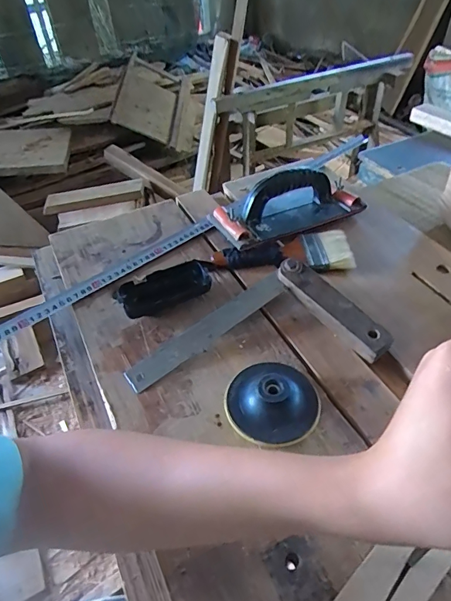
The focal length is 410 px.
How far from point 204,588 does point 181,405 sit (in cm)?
15.6

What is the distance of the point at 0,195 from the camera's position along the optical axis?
2075 mm

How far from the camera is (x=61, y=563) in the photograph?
3.665 ft

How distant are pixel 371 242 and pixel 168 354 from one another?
13.15 inches

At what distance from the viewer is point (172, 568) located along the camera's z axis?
0.314 meters

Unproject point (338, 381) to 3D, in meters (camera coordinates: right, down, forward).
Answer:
(0.117, 0.084, 0.429)

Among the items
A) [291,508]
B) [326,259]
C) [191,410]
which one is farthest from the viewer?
[326,259]

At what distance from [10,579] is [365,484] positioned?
1.268 meters

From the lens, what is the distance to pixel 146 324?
0.491 meters

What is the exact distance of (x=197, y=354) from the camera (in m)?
0.454

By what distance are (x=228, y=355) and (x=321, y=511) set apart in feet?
0.851

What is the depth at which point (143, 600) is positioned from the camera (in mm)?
319

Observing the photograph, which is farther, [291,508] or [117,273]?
[117,273]

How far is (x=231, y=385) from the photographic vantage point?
414mm

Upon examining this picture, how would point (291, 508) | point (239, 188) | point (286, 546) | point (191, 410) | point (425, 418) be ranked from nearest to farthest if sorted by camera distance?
point (425, 418)
point (291, 508)
point (286, 546)
point (191, 410)
point (239, 188)

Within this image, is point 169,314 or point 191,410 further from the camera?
point 169,314

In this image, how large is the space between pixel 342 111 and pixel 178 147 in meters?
1.026

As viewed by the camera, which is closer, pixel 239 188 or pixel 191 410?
pixel 191 410

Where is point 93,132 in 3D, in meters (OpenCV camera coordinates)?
(-0.779, -0.989, 2.441)

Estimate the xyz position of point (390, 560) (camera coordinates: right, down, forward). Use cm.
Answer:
(12.1, 19.0, 30.2)

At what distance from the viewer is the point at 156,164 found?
244.0 cm

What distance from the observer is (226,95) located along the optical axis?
134.4 cm

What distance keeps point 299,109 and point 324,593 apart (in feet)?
5.041
